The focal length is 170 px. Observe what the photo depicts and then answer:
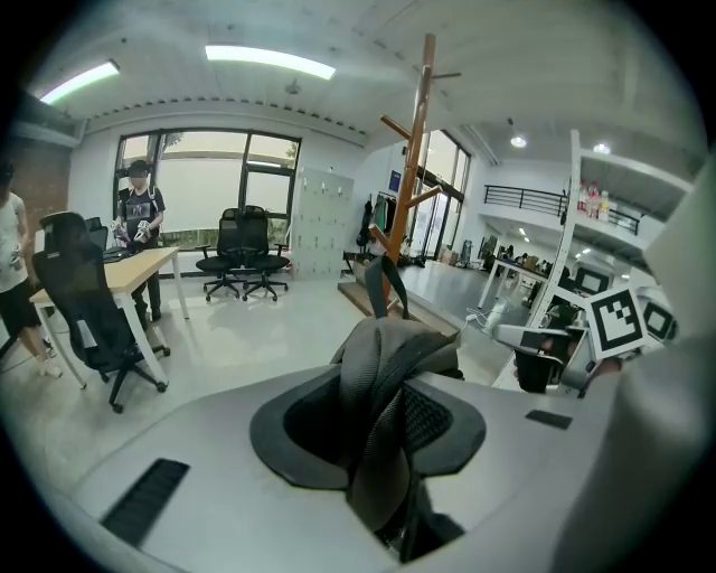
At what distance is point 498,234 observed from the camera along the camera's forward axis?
23.137 ft

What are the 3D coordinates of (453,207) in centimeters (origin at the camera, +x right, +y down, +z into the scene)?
(331.6, -280.0, 532.7)

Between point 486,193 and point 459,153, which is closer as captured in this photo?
point 459,153

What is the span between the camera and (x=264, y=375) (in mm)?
1076

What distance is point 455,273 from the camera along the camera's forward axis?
13.846 ft

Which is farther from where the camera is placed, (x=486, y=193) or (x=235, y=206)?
(x=486, y=193)

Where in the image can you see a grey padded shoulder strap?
(385,359)

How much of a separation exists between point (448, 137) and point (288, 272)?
6263mm

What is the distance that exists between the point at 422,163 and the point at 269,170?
3.93 metres

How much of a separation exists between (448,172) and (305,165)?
465.3cm

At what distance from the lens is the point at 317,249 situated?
2.77 meters

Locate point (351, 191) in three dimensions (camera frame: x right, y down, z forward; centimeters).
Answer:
(-16.2, -160.3, 267.7)

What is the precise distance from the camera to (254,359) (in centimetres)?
117.6

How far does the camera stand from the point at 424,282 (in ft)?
9.70

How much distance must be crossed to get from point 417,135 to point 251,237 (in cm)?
237.6

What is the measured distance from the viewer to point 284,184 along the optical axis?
8.808 ft

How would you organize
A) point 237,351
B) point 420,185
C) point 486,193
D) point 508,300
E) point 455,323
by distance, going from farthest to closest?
point 486,193 > point 420,185 > point 508,300 > point 455,323 > point 237,351

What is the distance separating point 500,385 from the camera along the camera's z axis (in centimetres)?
95.2
